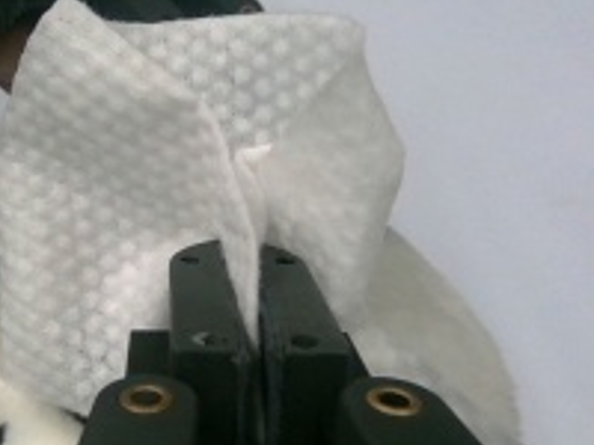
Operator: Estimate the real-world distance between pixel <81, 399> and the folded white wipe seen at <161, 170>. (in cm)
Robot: I'd say 4.5 cm.
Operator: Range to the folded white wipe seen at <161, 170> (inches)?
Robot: Roughly 4.4 in.
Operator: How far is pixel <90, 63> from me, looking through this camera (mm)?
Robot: I'd say 107 mm.
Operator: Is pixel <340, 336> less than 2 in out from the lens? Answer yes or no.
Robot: No.
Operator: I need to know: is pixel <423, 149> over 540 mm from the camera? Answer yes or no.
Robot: No.
